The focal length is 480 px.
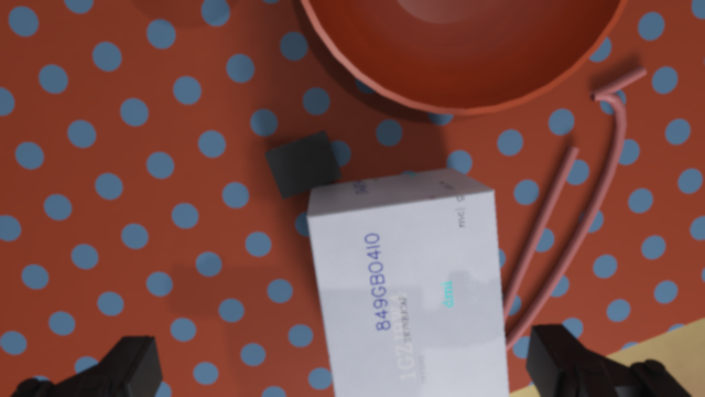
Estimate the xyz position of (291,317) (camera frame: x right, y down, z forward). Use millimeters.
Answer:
(-39, 76, 309)

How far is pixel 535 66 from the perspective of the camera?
10.01 inches

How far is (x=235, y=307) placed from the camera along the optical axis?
0.305 meters

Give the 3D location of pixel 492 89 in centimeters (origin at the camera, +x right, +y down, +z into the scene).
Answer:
(7.4, -5.7, 25.5)

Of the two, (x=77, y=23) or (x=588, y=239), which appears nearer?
(x=77, y=23)

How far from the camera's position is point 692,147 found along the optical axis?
0.985ft

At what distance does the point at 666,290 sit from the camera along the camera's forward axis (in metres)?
0.319

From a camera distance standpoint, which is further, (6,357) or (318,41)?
(6,357)

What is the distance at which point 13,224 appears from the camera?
0.288 m

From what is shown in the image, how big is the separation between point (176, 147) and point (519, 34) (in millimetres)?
205

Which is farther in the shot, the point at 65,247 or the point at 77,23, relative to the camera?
the point at 65,247

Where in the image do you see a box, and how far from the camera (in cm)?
(410, 286), 22.7 cm

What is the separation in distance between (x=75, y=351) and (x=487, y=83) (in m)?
0.297

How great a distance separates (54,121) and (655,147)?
1.179ft

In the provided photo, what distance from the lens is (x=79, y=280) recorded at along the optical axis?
297mm

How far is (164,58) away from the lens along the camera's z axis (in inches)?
10.79

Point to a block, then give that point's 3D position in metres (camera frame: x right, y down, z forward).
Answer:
(303,164), at (-0.028, -0.019, 0.274)

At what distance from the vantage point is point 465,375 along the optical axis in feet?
0.780

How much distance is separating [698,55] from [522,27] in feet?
0.377
